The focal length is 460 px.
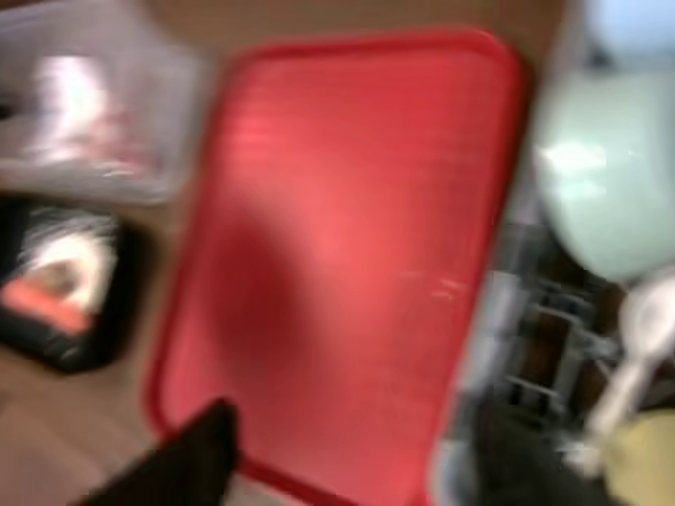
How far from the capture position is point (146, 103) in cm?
48.3

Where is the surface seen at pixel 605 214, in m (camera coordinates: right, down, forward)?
(0.126, -0.018, 0.208)

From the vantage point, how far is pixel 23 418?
0.550 meters

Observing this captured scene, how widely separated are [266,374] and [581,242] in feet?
0.948

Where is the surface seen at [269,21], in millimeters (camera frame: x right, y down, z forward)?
(-74, -252, 498)

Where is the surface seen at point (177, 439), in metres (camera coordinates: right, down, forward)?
(-0.025, 0.029, 0.072)

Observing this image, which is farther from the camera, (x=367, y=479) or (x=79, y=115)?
(x=79, y=115)

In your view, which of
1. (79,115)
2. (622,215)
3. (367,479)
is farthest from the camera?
(79,115)

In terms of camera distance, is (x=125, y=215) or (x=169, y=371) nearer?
(x=169, y=371)

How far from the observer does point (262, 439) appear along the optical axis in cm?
40.2

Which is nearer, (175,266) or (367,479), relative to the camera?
(367,479)

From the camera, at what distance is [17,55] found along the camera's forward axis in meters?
0.634

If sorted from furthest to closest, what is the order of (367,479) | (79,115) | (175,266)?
(79,115), (175,266), (367,479)

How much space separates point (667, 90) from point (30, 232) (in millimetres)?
688

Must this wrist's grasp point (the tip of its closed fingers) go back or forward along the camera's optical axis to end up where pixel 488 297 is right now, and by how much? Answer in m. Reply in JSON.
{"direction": "forward", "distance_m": 0.151}

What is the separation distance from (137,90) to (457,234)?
35.4cm

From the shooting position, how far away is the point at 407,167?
390 millimetres

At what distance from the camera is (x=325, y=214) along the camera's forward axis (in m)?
0.417

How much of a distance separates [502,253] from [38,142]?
63.0cm

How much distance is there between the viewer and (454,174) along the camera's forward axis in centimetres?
37.0

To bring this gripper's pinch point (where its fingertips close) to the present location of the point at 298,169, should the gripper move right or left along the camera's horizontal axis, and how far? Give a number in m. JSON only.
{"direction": "left", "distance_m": 0.040}

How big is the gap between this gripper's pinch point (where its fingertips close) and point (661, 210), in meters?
0.183

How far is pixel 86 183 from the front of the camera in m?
0.567

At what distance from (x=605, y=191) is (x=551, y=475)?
182 mm

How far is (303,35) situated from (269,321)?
293 millimetres

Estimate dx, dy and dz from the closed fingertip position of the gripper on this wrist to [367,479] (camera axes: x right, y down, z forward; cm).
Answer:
(2.1, 14.2, 25.8)

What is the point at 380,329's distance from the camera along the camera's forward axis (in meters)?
0.371
